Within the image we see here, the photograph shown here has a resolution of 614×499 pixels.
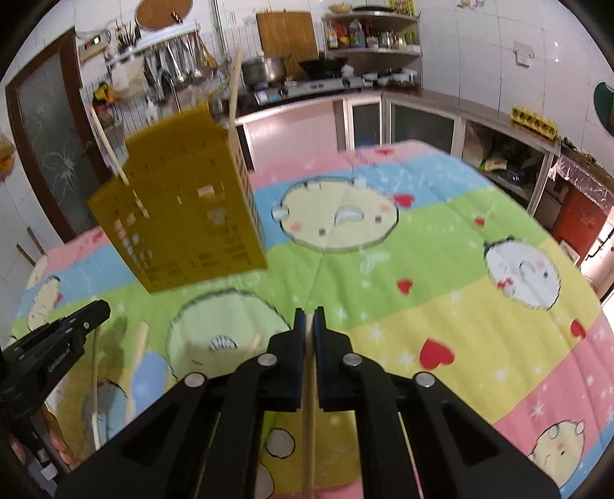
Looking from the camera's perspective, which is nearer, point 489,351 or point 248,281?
point 489,351

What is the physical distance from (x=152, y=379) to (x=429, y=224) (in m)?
0.313

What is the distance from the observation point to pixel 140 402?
133mm

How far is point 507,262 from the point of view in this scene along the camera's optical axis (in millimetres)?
175

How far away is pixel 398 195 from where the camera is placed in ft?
0.926

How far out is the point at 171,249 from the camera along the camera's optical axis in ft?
0.658

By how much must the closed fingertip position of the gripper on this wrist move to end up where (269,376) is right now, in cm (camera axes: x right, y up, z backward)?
(-1.4, -0.5, 5.9)

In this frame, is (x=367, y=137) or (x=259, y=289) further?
(x=367, y=137)

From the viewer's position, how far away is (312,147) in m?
1.257

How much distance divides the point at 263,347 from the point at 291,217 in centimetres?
16.1

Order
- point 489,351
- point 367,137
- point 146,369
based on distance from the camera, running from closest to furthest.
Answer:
point 489,351 → point 146,369 → point 367,137

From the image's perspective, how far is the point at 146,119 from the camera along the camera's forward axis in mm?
1026

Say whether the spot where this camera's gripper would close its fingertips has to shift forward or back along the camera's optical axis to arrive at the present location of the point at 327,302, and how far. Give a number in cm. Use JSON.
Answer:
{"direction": "forward", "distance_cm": 6.6}

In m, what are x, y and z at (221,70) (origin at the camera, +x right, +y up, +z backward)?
(-0.537, 1.128, -1.074)

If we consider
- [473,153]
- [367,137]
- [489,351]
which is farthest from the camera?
[367,137]

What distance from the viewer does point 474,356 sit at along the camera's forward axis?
13.0 cm

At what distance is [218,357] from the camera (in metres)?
0.168

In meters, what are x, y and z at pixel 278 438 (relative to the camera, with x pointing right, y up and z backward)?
(-0.020, -0.125, -0.121)

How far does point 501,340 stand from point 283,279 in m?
0.204

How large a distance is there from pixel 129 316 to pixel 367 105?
1.496 metres

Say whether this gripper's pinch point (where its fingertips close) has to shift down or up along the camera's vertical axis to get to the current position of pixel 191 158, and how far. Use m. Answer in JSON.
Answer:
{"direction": "up", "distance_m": 0.107}

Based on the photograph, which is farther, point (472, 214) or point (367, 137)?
point (367, 137)

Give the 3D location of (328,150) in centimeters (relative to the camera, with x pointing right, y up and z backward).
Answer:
(12.2, 61.2, -133.0)

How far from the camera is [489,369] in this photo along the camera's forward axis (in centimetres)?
11.9

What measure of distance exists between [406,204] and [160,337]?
30.8cm

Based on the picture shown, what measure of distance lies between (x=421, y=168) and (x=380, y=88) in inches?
54.71

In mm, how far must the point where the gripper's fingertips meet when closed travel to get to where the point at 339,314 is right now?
62
